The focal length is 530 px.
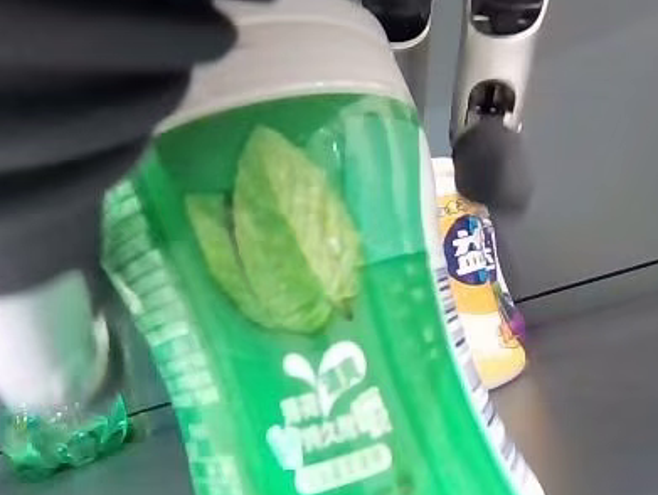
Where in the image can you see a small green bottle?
[345,372]

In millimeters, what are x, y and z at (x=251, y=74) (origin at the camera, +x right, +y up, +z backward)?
(-10, 23, -70)

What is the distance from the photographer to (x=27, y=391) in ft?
0.263

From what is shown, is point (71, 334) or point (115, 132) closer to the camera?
point (115, 132)

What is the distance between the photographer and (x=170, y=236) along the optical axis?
0.071 metres

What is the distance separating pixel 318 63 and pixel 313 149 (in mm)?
12

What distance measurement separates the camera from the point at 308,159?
7.0 cm

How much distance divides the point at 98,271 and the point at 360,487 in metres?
0.046

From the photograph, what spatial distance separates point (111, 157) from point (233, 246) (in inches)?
0.72

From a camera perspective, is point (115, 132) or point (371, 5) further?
point (371, 5)

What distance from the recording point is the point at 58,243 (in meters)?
0.065

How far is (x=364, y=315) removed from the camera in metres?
0.073

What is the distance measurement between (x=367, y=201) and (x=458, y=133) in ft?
0.237

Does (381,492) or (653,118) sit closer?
(381,492)

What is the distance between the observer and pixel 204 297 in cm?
7.2

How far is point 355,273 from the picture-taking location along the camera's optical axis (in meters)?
0.073

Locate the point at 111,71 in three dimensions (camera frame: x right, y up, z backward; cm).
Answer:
(-2.2, 1.8, -5.3)

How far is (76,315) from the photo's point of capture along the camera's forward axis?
0.076m
